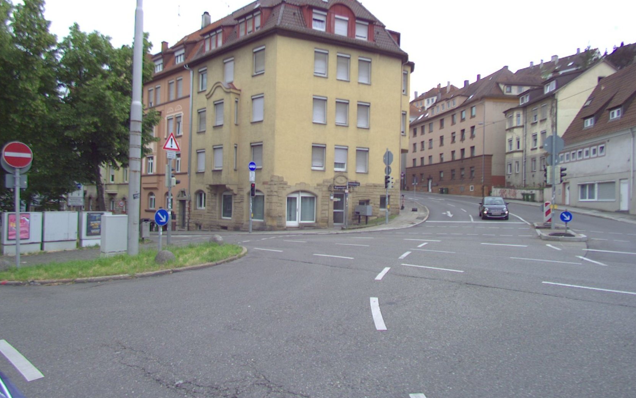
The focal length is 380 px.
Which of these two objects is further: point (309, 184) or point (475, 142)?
point (475, 142)

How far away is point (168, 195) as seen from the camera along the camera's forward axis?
3401 centimetres

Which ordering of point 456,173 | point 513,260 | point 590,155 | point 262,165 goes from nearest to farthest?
point 513,260 < point 262,165 < point 590,155 < point 456,173

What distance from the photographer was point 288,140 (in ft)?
83.5

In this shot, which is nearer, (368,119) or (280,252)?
(280,252)

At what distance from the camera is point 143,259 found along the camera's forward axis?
406 inches

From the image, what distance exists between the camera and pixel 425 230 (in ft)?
69.5

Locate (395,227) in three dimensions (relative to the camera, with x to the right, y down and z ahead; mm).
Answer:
(4657, 1683, 23343)

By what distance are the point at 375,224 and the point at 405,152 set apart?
8.56 m

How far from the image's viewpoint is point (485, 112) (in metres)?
54.6

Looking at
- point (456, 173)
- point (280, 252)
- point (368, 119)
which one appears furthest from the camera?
point (456, 173)

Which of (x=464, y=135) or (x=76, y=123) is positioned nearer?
(x=76, y=123)

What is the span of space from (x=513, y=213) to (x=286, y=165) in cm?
1797

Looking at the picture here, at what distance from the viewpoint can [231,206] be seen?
27824 millimetres

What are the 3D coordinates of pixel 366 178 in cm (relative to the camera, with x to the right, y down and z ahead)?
(356, -150, 2800)

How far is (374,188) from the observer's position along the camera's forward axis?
28252 millimetres

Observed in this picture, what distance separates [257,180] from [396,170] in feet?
34.9

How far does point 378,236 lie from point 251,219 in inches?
452

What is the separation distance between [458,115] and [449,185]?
1097 cm

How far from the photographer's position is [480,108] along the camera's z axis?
55460 millimetres

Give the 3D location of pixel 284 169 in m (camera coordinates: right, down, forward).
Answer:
(-2.27, -1.93, 25.32)

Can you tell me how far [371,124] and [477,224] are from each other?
1019 centimetres

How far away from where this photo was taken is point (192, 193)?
102 feet
